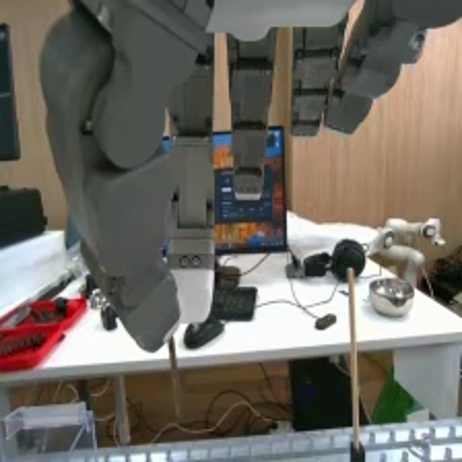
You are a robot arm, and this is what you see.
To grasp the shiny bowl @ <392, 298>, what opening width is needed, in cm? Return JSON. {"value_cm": 10.5}
